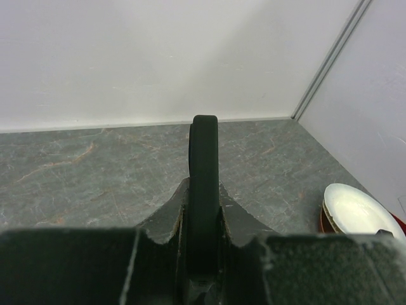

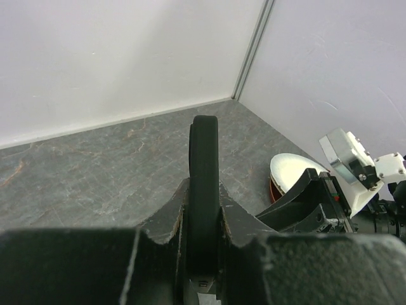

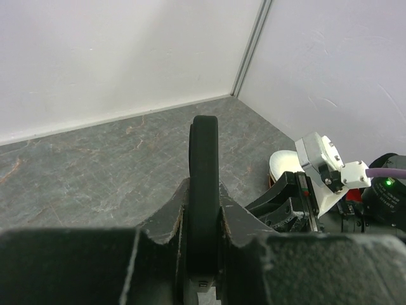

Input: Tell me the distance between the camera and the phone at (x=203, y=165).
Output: 0.103 m
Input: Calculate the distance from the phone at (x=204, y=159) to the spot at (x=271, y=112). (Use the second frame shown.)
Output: 0.912 m
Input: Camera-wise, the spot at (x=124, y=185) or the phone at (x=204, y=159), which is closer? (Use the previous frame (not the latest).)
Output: the phone at (x=204, y=159)
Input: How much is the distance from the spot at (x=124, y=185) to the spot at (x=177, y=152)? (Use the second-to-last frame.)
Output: 0.181 m
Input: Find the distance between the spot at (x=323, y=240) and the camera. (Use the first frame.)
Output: 0.034 m
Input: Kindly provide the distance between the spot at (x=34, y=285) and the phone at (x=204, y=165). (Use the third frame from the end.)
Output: 0.078 m
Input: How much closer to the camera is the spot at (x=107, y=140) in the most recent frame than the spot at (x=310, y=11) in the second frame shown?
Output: 0.110 m
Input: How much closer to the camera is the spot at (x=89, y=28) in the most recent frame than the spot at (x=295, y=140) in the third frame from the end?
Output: 0.328 m
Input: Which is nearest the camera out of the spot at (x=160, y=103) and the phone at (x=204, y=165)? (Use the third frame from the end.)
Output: the phone at (x=204, y=165)
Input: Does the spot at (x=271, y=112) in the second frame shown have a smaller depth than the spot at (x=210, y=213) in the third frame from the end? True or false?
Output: false
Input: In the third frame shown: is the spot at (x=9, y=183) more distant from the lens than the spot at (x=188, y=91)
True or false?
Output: false
